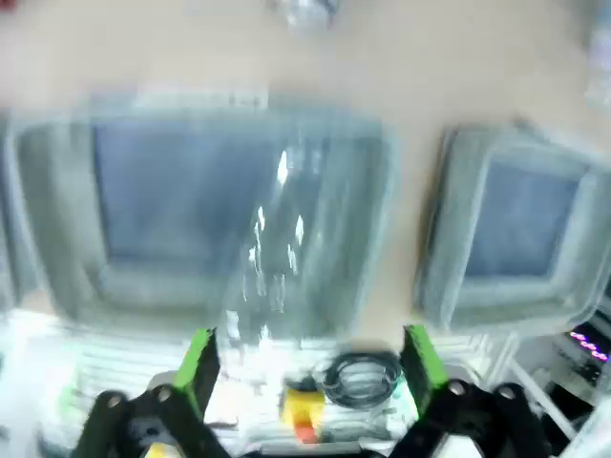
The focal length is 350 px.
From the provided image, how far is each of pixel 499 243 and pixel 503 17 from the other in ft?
0.922

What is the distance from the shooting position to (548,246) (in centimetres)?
40.4

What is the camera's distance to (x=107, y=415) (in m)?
0.077

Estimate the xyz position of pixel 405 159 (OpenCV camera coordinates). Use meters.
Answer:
(0.104, -0.077, 0.342)

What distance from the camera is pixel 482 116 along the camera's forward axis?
0.334m

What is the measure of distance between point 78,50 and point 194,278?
0.901 ft

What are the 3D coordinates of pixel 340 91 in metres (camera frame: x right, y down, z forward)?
(0.034, -0.137, 0.310)

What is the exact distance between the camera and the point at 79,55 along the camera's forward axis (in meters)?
0.260

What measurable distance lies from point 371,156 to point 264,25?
0.537 ft

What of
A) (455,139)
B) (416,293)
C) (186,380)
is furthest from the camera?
(416,293)

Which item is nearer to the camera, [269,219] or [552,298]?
[269,219]

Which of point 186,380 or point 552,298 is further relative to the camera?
point 552,298

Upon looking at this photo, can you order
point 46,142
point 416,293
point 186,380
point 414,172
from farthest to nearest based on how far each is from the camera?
point 416,293 → point 414,172 → point 46,142 → point 186,380

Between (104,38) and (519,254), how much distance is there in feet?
1.816

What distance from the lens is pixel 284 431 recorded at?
0.654 m

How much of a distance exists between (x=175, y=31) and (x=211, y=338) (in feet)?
0.934

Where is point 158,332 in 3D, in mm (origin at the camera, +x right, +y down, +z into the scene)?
(-137, 92, 293)

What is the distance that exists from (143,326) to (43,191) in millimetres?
158

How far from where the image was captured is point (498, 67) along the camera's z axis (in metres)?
0.315

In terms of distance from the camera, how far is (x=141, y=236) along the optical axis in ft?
1.081

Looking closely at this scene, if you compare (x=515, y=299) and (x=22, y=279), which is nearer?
(x=22, y=279)

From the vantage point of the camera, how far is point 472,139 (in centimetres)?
28.3

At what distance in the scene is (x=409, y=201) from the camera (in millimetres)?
360
